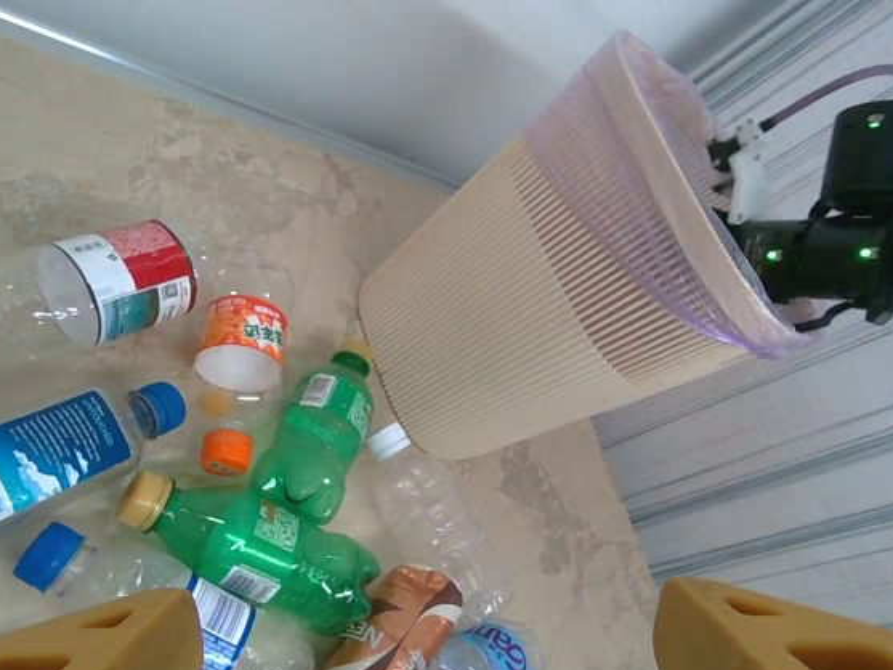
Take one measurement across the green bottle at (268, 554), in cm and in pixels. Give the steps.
Real size ≈ 16.1 cm
Endpoints: (130, 487), (370, 604)
Apparent size = √((370 − 130)² + (604 − 487)²) = 267 px
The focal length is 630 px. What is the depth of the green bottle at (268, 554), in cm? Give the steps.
Depth = focal length × real size ÷ apparent size = 630 × 16.1 ÷ 267 = 38.0 cm
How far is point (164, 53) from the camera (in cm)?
60.3
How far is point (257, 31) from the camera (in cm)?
61.4
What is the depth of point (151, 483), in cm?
33.6
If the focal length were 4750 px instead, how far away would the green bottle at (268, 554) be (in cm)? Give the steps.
Depth = focal length × real size ÷ apparent size = 4750 × 16.1 ÷ 267 = 286.4 cm
